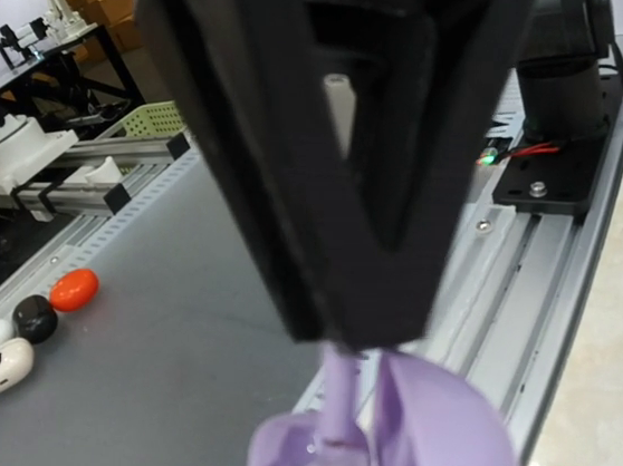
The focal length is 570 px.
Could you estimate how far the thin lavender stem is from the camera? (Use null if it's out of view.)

9.1 cm.

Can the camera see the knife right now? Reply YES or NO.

NO.

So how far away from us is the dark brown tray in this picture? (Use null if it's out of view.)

null

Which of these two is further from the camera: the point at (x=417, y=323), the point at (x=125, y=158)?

The point at (x=125, y=158).

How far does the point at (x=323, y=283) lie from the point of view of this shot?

8.2 cm.

